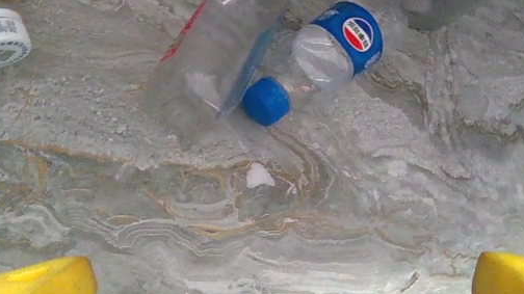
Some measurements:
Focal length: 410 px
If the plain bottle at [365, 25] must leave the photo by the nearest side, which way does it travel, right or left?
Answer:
Right
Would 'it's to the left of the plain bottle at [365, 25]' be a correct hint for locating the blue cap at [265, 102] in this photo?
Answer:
Yes
